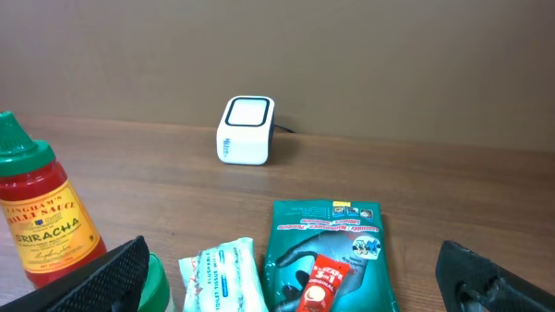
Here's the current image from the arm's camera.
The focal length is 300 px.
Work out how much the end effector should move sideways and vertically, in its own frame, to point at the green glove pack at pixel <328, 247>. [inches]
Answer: 1.4 in right; 6.3 in down
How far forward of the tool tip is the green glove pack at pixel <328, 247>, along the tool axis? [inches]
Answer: 6.8 in
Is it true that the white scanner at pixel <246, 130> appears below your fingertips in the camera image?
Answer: no
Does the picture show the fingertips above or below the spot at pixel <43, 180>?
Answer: below
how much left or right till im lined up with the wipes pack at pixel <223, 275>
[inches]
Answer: 2.5 in left
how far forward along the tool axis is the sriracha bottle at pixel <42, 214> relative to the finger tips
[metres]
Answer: 0.119 m
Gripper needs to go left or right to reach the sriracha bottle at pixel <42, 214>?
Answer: left
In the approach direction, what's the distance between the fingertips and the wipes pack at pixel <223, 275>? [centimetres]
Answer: 12.5 cm
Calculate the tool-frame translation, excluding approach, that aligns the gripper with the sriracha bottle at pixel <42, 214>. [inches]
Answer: 7.9 in left; 3.1 in down
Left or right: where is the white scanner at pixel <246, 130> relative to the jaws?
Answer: left
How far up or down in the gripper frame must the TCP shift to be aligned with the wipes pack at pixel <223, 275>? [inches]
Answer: 5.9 in down
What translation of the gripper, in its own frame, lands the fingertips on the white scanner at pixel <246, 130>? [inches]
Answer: 3.2 in left; 4.6 in down; 15.6 in forward
